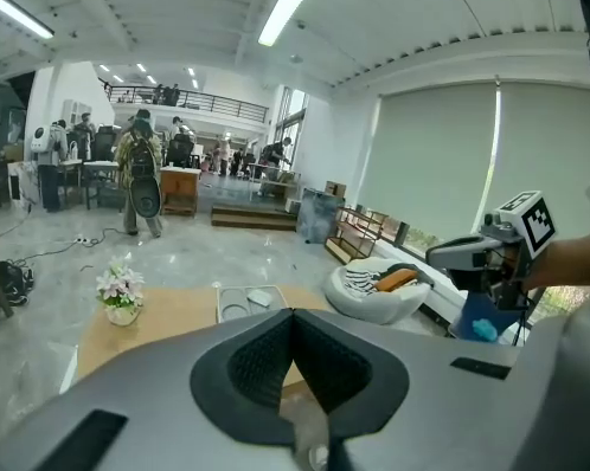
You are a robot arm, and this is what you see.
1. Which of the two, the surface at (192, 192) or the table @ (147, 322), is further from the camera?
the surface at (192, 192)
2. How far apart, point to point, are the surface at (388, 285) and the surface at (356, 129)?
2.5 m
